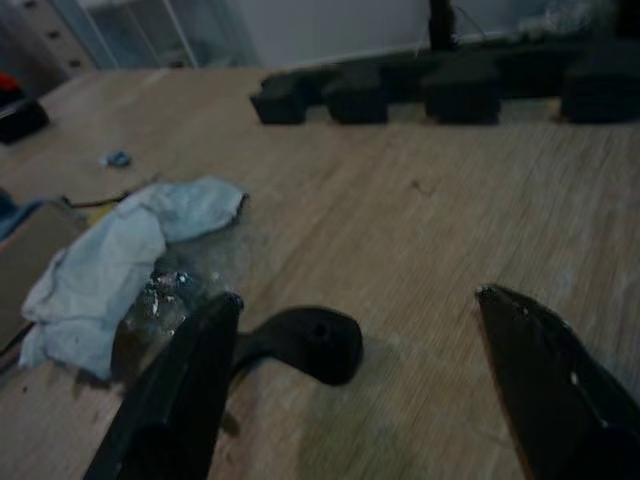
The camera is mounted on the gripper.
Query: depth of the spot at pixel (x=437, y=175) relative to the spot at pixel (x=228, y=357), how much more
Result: 115 millimetres.
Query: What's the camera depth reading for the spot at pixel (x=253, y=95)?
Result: 320 millimetres.
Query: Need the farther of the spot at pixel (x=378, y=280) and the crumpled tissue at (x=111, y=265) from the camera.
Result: The crumpled tissue at (x=111, y=265).
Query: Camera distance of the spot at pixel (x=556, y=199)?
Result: 175 millimetres.
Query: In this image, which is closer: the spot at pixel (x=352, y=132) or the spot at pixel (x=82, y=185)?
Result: The spot at pixel (x=352, y=132).
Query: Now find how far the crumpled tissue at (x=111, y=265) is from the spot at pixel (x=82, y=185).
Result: 194 millimetres.
